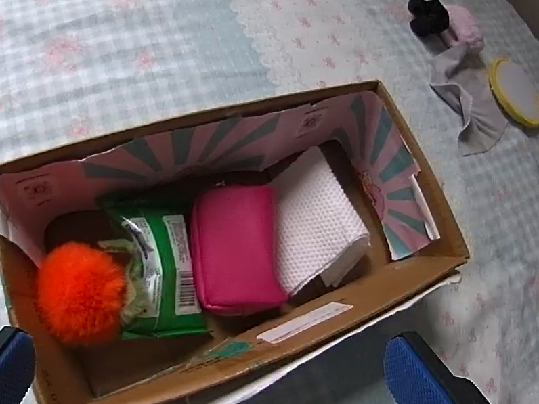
Turn the image a quarter turn counterclockwise. Which of the pink pouch or the green wipes packet @ (164, 308) would then be further left?
the pink pouch
Would taping a card over the left half of the image leave the green wipes packet @ (164, 308) mostly uncovered?
no
